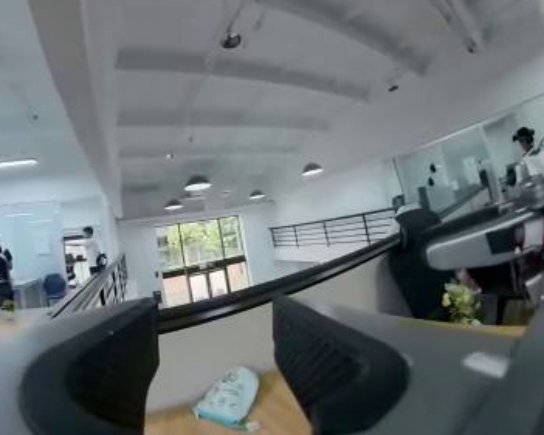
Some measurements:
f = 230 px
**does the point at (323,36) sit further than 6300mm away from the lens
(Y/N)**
N

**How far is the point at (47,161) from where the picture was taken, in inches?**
136.3

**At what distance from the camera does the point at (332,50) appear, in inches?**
131.2

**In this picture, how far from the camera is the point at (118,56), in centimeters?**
221.4

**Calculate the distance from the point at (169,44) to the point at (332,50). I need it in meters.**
2.601

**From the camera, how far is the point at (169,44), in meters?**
2.347

